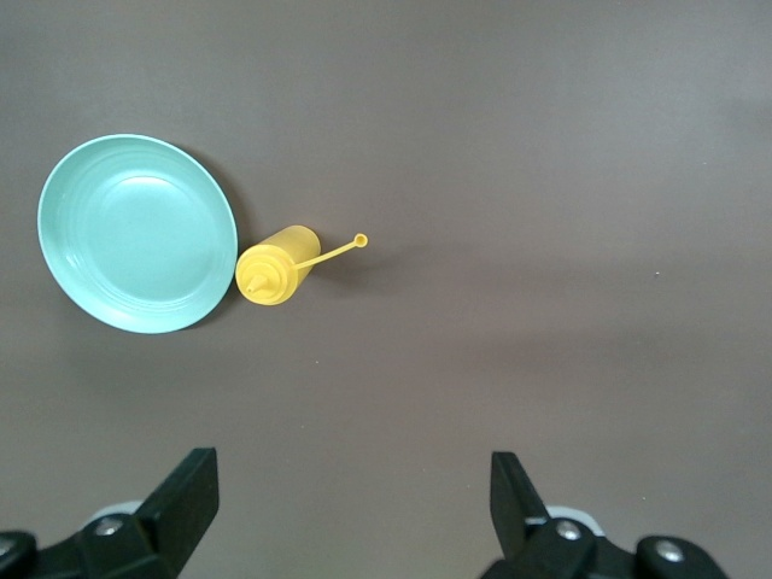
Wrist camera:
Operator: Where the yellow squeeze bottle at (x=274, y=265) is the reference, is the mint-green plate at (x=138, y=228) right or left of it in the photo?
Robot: left
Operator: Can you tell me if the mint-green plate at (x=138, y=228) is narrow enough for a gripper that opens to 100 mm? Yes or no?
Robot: no
